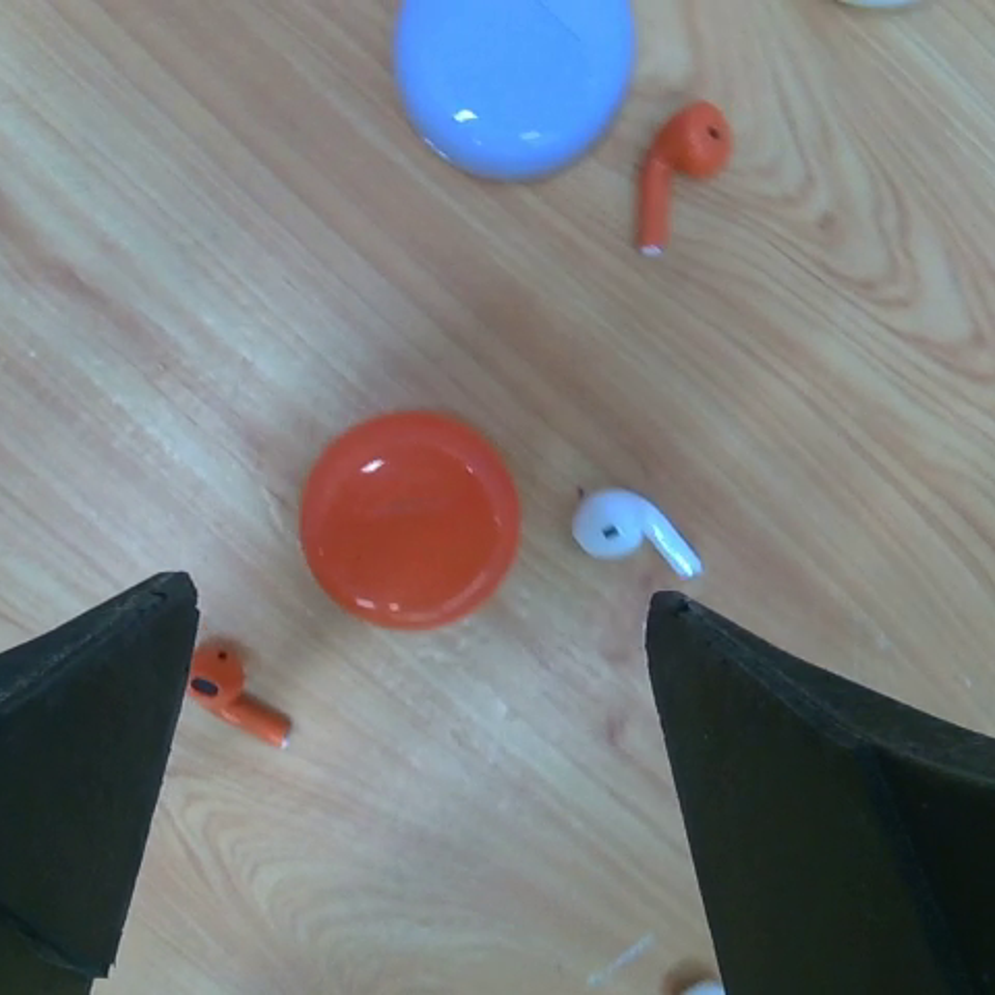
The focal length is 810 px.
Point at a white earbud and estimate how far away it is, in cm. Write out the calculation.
Location: (610, 523)
Endpoints: (574, 516), (684, 540)
Size in the image = sqrt((684 - 574)^2 + (540 - 516)^2) = 113 px
Real size: about 2.8 cm
Depth = focal length * real size / size in the image = 810 * 2.8 / 113 = 20.1 cm
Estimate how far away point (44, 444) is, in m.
0.191
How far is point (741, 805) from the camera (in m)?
0.104
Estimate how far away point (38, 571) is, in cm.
19.6
